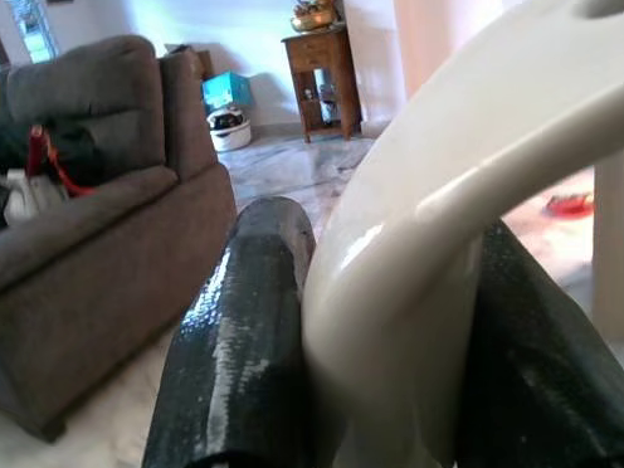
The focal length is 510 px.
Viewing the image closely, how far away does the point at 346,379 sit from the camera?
0.062 meters

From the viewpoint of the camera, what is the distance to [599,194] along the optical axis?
39.94 inches

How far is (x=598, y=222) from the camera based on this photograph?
3.415ft

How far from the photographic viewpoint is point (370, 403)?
2.46 inches

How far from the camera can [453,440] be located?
7.0 cm

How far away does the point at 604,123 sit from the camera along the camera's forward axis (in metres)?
0.064

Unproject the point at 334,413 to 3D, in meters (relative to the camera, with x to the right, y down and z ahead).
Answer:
(0.003, 0.022, 0.065)

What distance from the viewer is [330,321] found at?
0.062 m

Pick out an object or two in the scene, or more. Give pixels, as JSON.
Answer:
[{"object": "dustpan handle", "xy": [501, 125]}]

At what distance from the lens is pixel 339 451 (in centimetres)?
6.9
